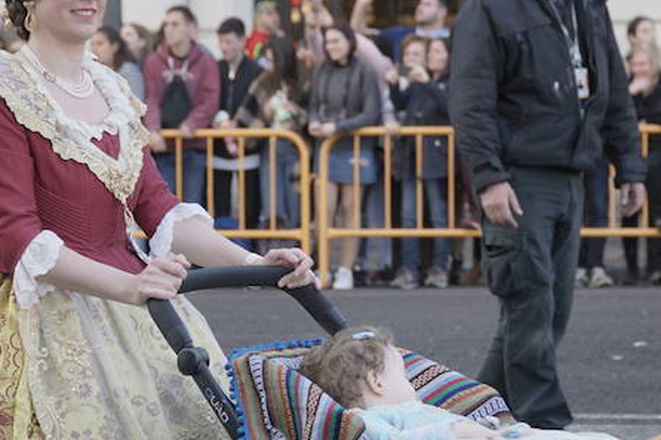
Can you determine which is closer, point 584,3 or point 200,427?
point 200,427

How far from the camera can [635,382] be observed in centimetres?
1018

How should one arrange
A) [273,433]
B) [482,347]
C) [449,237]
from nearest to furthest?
[273,433], [482,347], [449,237]

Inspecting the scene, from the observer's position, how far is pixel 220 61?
16107 millimetres

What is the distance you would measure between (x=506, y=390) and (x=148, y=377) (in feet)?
12.2

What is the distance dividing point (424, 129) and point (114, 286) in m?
10.4

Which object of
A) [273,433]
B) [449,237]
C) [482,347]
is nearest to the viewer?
[273,433]

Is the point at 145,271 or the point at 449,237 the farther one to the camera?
the point at 449,237

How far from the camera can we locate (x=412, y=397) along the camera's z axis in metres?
4.49

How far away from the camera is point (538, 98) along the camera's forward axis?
318 inches

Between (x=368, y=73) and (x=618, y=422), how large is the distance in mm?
6103

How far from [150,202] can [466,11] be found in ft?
11.1

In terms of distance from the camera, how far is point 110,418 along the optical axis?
14.6ft

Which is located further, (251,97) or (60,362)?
(251,97)

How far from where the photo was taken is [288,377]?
4308mm

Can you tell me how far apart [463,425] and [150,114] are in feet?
35.9

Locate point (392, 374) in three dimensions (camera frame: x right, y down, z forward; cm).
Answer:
(13, 32, 448)

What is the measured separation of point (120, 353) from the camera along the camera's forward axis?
15.0 ft

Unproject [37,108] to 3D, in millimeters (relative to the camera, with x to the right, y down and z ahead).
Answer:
(-622, -236, 4637)

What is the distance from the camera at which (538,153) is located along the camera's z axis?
26.4ft

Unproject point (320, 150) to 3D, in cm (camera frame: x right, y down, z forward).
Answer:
(-7, -47, 1477)

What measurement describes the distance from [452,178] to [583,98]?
255 inches

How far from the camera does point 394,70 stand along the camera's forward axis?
50.5ft
